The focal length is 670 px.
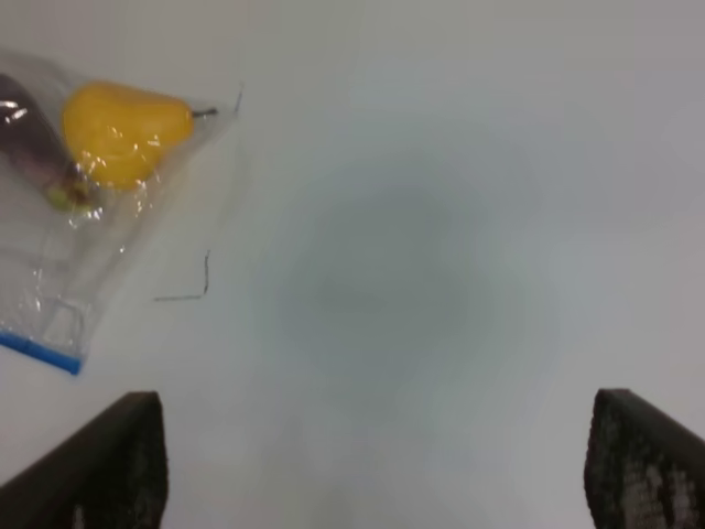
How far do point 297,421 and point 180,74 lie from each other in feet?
1.03

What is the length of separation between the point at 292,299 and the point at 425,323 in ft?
0.29

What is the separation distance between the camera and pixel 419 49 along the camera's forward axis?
0.58m

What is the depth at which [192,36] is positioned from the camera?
0.58 meters

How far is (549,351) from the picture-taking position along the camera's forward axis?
16.39 inches

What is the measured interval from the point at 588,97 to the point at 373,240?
22.3 centimetres

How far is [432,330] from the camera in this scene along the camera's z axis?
1.404 ft

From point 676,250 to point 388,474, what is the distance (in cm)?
24.8

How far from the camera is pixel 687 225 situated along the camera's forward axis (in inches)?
18.41

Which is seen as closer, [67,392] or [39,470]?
[39,470]

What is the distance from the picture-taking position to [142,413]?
0.354ft

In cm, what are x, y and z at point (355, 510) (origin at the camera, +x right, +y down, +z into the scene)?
(0.0, 13.3, 36.6)

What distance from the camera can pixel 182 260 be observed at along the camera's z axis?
0.47 metres

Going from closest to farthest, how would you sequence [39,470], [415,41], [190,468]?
[39,470]
[190,468]
[415,41]

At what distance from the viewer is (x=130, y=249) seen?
475 mm

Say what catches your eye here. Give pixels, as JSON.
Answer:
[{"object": "pear", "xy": [116, 132]}]

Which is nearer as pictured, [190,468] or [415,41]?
[190,468]

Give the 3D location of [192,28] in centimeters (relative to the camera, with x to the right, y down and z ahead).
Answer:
(-14.1, -20.6, 58.6)
